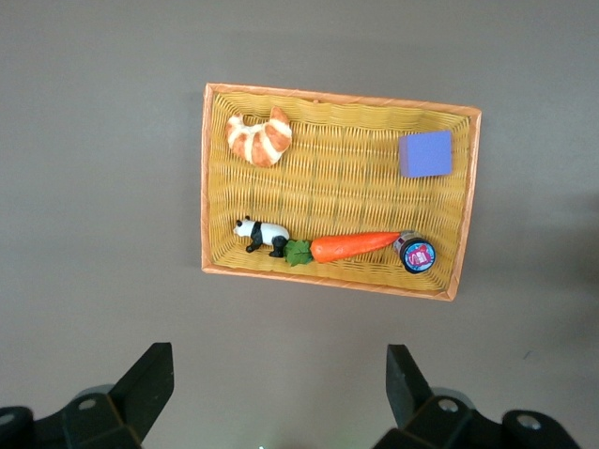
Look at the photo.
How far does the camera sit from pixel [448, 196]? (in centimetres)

55.9

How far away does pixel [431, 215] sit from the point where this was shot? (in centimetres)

58.6

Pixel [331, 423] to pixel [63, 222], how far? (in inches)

24.0

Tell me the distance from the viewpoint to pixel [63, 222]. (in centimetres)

64.9

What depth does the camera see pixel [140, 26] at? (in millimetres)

586

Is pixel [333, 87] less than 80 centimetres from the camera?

Yes.

